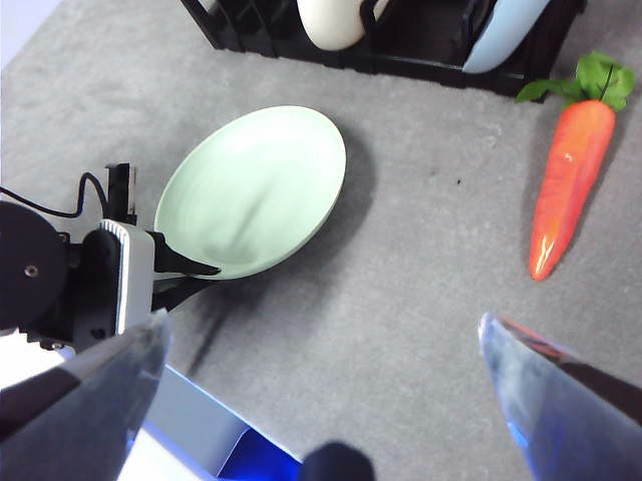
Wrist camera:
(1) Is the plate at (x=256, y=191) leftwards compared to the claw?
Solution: yes
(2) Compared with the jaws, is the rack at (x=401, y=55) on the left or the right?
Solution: Right, I think.
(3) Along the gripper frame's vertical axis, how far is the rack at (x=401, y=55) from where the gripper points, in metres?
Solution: Move the gripper 0.079m up.
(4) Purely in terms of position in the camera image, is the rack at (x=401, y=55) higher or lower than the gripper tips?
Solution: In the camera image, the rack at (x=401, y=55) appears higher than the gripper tips.
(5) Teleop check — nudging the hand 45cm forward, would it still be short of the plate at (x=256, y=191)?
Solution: no
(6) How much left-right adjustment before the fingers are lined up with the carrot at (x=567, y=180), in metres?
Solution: That's 0.170m right.
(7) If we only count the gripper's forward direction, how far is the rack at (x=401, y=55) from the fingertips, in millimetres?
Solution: Around 356mm forward.
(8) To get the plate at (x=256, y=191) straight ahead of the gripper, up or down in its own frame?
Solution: It's down in the gripper's frame.
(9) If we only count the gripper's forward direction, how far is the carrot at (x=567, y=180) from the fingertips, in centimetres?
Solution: Roughly 20.0cm ahead of the tips.
